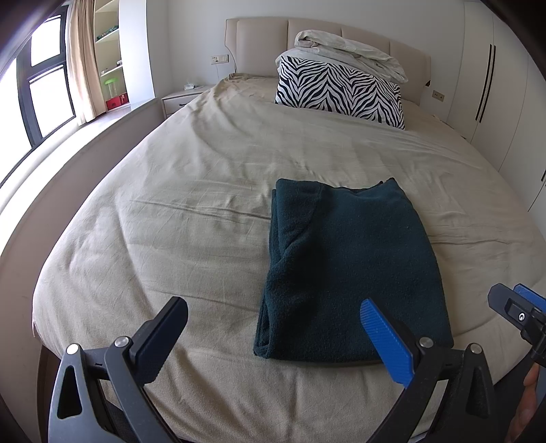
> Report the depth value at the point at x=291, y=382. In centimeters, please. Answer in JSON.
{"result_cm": 16.5}
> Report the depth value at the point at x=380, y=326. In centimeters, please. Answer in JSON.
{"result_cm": 8.3}
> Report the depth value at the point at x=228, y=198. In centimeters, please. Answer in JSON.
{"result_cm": 32.5}
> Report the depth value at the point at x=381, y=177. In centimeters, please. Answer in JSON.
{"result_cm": 40.9}
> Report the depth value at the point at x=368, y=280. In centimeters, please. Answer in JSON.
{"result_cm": 21.0}
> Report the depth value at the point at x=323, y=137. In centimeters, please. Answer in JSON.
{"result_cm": 52.0}
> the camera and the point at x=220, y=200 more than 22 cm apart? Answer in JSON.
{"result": true}
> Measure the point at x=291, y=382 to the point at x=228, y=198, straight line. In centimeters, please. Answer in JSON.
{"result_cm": 27.2}
